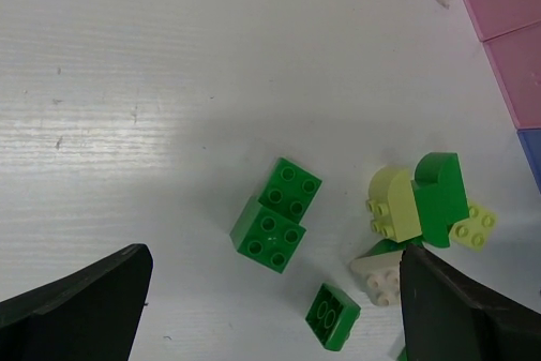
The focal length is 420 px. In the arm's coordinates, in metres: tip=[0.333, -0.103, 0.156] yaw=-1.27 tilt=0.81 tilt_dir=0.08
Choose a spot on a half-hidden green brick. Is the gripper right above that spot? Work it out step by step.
Half-hidden green brick: pixel (264, 237)
Going straight down, the gripper lands at: (222, 212)
Gap right in the image ≈ 0.020 m
Gap up in the image ≈ -0.010 m
Image right, in the arm's axes = (cos(yaw), sin(yaw)) = (cos(-1.27), sin(-1.27)) = (0.296, -0.955)
Image up, in the arm's axes = (-sin(yaw), cos(yaw)) = (0.955, 0.296)
Move = gap right × image right + gap up × image up = 0.020 × (0.296, -0.955) + (-0.010) × (0.955, 0.296) = (-0.004, -0.022) m
Goal = tip + move = (0.333, -0.103) + (-0.004, -0.022) = (0.329, -0.125) m
Distance to move = √((-0.004)² + (-0.022)²) = 0.022 m
Lined up (within 0.02 m)? 0.022 ≥ 0.02, so no
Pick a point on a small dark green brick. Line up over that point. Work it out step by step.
Small dark green brick: pixel (333, 313)
Going straight down, the gripper lands at: (222, 212)
Gap right in the image ≈ 0.072 m
Gap up in the image ≈ -0.066 m
Image right, in the arm's axes = (cos(yaw), sin(yaw)) = (cos(-1.27), sin(-1.27)) = (0.296, -0.955)
Image up, in the arm's axes = (-sin(yaw), cos(yaw)) = (0.955, 0.296)
Move = gap right × image right + gap up × image up = 0.072 × (0.296, -0.955) + (-0.066) × (0.955, 0.296) = (-0.042, -0.088) m
Goal = tip + move = (0.333, -0.103) + (-0.042, -0.088) = (0.291, -0.191) m
Distance to move = √((-0.042)² + (-0.088)²) = 0.098 m
Lined up already (within 0.02 m)? 0.098 ≥ 0.02, so no
